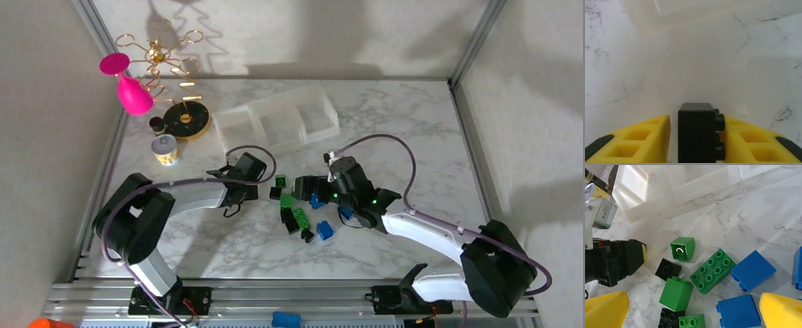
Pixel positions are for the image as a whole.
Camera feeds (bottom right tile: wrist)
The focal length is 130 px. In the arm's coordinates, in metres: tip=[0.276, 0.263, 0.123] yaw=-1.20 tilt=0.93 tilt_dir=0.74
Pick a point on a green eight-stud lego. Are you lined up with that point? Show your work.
Green eight-stud lego: at (712, 270)
Spot straight below the gripper: (723, 301)
Gap right in the image ≈ -0.016 m
Gap up in the image ≈ 0.042 m
Image right, in the arm's axes = (cos(yaw), sin(yaw)) = (cos(-1.20), sin(-1.20)) = (0.362, -0.932)
Image up, in the arm's axes = (-sin(yaw), cos(yaw)) = (0.932, 0.362)
Move = gap right × image right + gap up × image up = -0.016 × (0.362, -0.932) + 0.042 × (0.932, 0.362) = (0.033, 0.030) m
Target = tip + move = (0.276, 0.263) + (0.033, 0.030) = (0.309, 0.293) m
Length of the move = √(0.033² + 0.030²) = 0.045 m
Lined up (within 0.02 m)? 0.045 ≥ 0.02, so no
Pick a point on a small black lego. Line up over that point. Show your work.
Small black lego: at (668, 269)
Spot straight below the gripper: (723, 301)
Gap right in the image ≈ -0.090 m
Gap up in the image ≈ 0.051 m
Image right, in the arm's axes = (cos(yaw), sin(yaw)) = (cos(-1.20), sin(-1.20)) = (0.362, -0.932)
Image up, in the arm's axes = (-sin(yaw), cos(yaw)) = (0.932, 0.362)
Move = gap right × image right + gap up × image up = -0.090 × (0.362, -0.932) + 0.051 × (0.932, 0.362) = (0.015, 0.102) m
Target = tip + move = (0.276, 0.263) + (0.015, 0.102) = (0.291, 0.365) m
Length of the move = √(0.015² + 0.102²) = 0.103 m
Lined up to begin with (within 0.02 m)? 0.103 ≥ 0.02, so no
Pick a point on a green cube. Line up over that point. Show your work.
Green cube: at (677, 293)
Spot straight below the gripper: (723, 301)
Gap right in the image ≈ -0.065 m
Gap up in the image ≈ 0.012 m
Image right, in the arm's axes = (cos(yaw), sin(yaw)) = (cos(-1.20), sin(-1.20)) = (0.362, -0.932)
Image up, in the arm's axes = (-sin(yaw), cos(yaw)) = (0.932, 0.362)
Move = gap right × image right + gap up × image up = -0.065 × (0.362, -0.932) + 0.012 × (0.932, 0.362) = (-0.012, 0.065) m
Target = tip + move = (0.276, 0.263) + (-0.012, 0.065) = (0.264, 0.328) m
Length of the move = √((-0.012)² + 0.065²) = 0.066 m
Lined up to begin with (within 0.02 m)? 0.066 ≥ 0.02, so no
